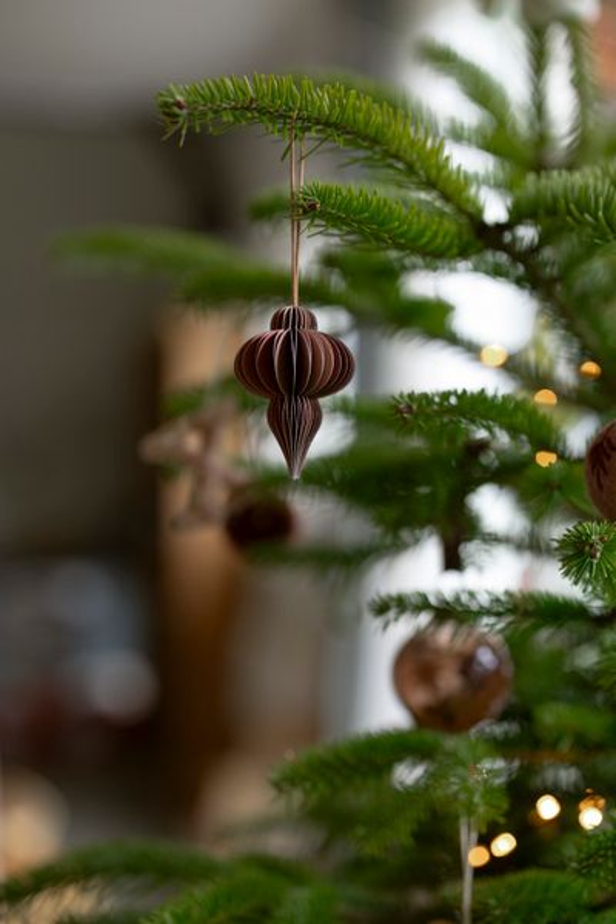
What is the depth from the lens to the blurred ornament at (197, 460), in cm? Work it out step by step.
Edge pixels: (214, 401), (213, 525)
Physical span across the line of sight ≈ 7.3 cm
Span in pixels = sqrt((214 - 213)^2 + (525 - 401)^2) = 124 px
Focal length ≈ 1120 px
Distance from the camera = focal length * physical span / span in pixels = 1120 * 7.3 / 124 = 65.9 cm
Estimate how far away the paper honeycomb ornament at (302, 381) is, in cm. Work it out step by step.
Edge pixels: (292, 305), (295, 479)
Physical span across the line of sight ≈ 6.0 cm
Span in pixels = sqrt((295 - 292)^2 + (479 - 305)^2) = 174 px
Distance from the camera = focal length * physical span / span in pixels = 1120 * 6.0 / 174 = 38.6 cm
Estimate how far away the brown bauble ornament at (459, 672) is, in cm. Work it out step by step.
Edge pixels: (391, 678), (513, 678)
Physical span across the line of sight ≈ 5.5 cm
Span in pixels = 513 - 391 = 122 px
Distance from the camera = focal length * physical span / span in pixels = 1120 * 5.5 / 122 = 50.5 cm
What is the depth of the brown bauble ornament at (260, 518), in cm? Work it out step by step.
Edge pixels: (224, 522), (295, 522)
Physical span across the line of sight ≈ 4.1 cm
Span in pixels = 295 - 224 = 71 px
Distance from the camera = focal length * physical span / span in pixels = 1120 * 4.1 / 71 = 64.7 cm
